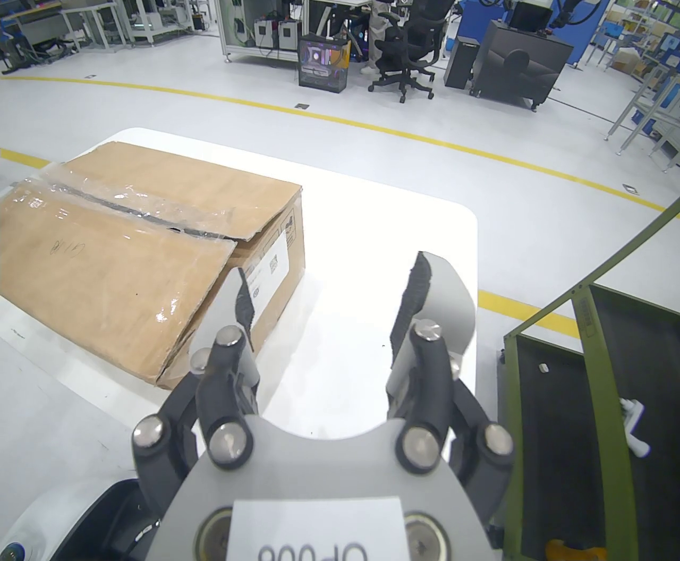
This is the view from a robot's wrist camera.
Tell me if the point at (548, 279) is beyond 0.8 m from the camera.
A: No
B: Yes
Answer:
B
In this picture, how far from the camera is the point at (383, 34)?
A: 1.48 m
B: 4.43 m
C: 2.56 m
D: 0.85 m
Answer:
C
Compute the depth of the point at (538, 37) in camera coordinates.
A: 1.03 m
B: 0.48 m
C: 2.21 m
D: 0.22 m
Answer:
C
